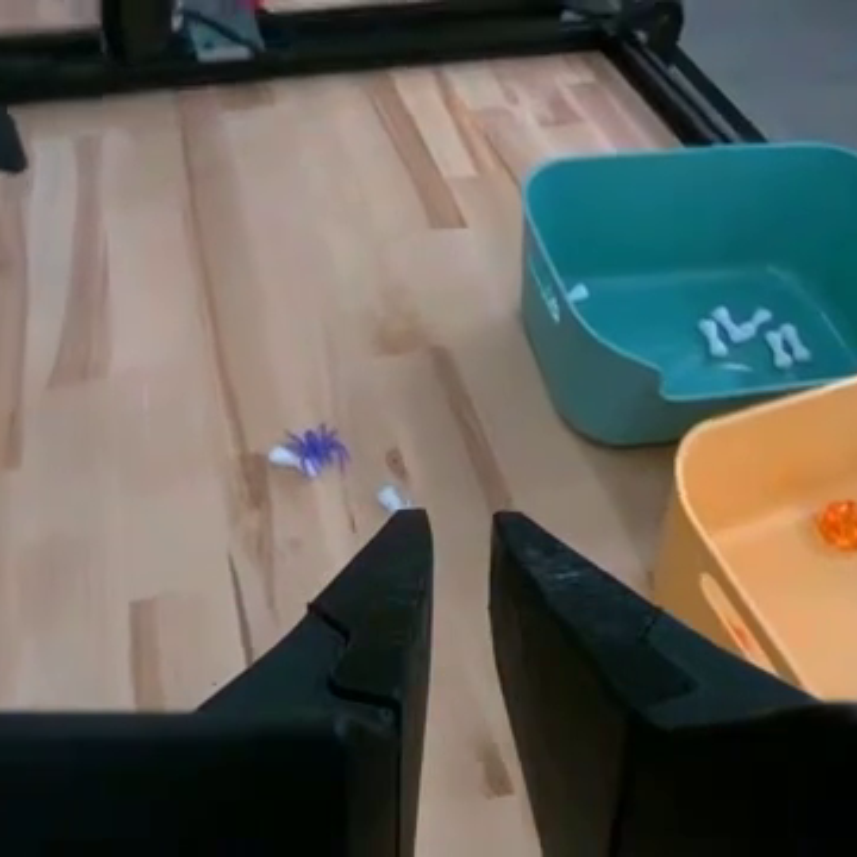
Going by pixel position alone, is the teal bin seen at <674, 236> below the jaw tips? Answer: No.
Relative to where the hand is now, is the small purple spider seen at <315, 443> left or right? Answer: That's left.
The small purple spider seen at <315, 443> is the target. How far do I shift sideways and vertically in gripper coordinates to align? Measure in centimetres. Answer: It's 5.3 cm left and 8.6 cm down in the gripper's frame.
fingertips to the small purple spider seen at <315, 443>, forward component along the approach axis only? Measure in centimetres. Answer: Around 25.4 cm forward.
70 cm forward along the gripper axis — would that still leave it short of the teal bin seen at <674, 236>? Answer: no
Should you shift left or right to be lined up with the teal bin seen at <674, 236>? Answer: The teal bin seen at <674, 236>? right.
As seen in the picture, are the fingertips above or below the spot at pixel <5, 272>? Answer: The fingertips appear below the spot at pixel <5, 272> in the picture.
